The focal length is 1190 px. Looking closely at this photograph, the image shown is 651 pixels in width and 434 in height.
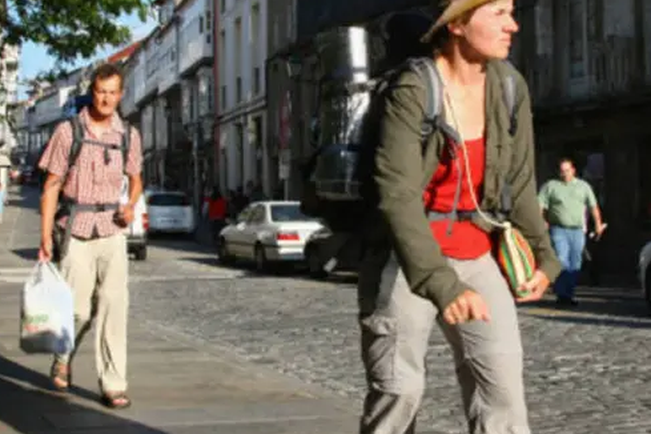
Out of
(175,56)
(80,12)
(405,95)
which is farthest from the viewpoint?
(175,56)

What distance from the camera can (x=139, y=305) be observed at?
1490 centimetres

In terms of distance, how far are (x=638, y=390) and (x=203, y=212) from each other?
37603 millimetres

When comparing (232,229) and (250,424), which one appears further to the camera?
(232,229)

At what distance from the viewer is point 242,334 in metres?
11.3

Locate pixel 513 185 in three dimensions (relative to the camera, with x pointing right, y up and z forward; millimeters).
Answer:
(579, 96, 3650)

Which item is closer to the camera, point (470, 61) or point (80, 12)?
point (470, 61)

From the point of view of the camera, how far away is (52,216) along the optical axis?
664cm

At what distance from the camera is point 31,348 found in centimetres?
640

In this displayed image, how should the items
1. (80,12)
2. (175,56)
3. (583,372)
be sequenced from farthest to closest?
1. (175,56)
2. (80,12)
3. (583,372)

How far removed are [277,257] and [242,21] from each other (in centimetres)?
2804

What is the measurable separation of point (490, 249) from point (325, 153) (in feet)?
1.93

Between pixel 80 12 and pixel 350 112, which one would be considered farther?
pixel 80 12

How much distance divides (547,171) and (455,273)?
2275cm

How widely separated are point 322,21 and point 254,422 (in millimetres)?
32963

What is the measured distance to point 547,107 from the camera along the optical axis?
2500 cm

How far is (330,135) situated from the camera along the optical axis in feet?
12.2

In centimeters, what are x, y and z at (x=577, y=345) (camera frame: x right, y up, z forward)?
(213, -109, 1006)

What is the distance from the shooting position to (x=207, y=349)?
9.95 meters

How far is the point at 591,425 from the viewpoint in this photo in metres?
6.39

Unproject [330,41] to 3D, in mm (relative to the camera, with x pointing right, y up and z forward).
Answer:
(31, 1035, 6989)

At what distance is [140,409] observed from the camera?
22.3ft

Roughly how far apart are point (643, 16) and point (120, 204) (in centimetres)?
1789
